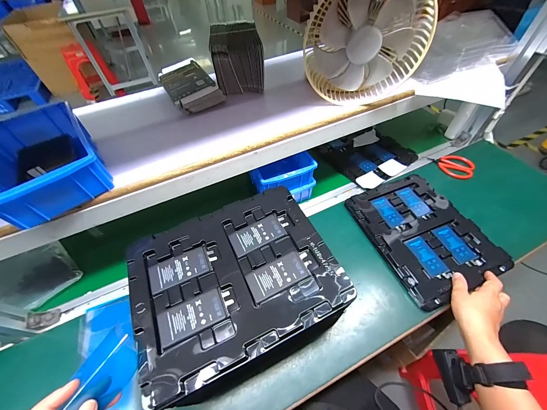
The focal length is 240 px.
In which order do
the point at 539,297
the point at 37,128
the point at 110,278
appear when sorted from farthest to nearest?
1. the point at 539,297
2. the point at 110,278
3. the point at 37,128

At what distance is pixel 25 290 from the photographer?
0.474 m

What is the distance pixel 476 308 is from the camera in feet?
1.244

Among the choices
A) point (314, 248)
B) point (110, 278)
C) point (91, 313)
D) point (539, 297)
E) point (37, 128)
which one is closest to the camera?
point (314, 248)

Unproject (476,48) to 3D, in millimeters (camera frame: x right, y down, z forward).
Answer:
(412, -317, 478)

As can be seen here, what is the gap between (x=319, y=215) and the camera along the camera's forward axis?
566 millimetres

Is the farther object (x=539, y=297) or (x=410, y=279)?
(x=539, y=297)

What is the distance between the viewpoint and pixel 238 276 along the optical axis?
1.095 ft

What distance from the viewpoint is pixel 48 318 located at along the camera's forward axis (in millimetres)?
456

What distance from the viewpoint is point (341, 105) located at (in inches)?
18.19

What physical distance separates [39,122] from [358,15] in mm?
529

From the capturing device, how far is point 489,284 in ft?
1.358

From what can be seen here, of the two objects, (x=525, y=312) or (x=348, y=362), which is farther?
(x=525, y=312)

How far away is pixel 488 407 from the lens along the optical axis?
12.74 inches

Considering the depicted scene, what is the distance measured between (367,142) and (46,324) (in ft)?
2.866

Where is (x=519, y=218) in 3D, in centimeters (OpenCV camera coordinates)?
(61.0, 3.3, 58.5)

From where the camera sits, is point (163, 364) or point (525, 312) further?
point (525, 312)

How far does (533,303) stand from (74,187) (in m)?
1.687

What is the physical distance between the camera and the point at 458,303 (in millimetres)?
393

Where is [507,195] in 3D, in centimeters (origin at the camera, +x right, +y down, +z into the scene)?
(61.3, -2.6, 61.7)

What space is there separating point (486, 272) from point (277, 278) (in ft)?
1.374

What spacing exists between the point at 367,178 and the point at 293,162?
202mm

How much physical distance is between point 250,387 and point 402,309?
0.303 meters
